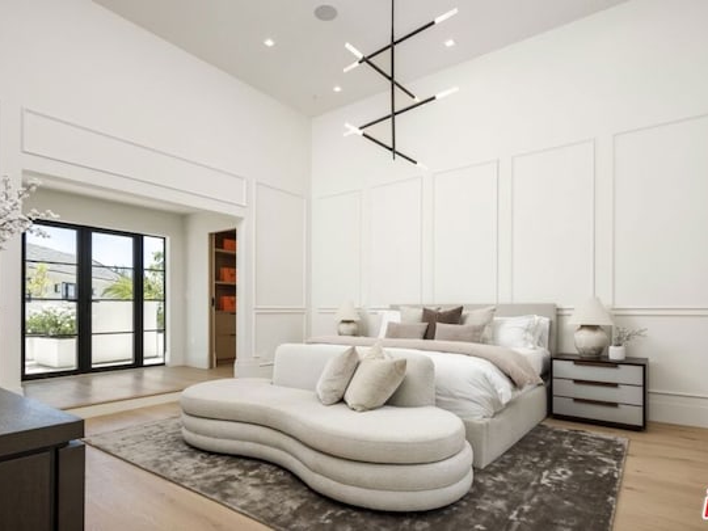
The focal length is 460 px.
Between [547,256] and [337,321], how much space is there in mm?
2617

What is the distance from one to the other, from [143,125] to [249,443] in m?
3.49

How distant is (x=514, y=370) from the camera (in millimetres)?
3215

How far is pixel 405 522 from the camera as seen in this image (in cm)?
214

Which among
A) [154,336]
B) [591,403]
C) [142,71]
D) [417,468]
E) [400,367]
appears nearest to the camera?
[417,468]

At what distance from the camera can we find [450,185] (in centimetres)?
538

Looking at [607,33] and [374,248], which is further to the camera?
[374,248]

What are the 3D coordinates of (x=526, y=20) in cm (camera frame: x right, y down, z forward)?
(172, -246, 460)

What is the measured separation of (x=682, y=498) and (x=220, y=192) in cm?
500

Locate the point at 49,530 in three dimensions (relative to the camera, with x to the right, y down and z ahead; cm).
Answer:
(-66, 57, 97)

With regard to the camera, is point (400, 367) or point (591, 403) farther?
point (591, 403)

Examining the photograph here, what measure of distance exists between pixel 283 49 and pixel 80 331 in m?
4.62

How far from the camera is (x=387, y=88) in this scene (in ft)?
19.5

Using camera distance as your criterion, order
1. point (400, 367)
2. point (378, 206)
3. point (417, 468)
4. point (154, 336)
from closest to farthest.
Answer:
point (417, 468), point (400, 367), point (378, 206), point (154, 336)

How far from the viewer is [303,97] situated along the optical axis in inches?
244

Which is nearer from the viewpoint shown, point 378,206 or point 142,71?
point 142,71

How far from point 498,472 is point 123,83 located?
476 centimetres

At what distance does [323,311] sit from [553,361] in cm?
333

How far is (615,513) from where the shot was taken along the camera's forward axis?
227 cm

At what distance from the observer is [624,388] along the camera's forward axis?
12.3 ft

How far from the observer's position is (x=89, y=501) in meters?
2.37

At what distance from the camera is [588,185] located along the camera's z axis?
445 centimetres

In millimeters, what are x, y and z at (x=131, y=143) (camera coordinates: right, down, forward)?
(-2250, -1233, 4554)
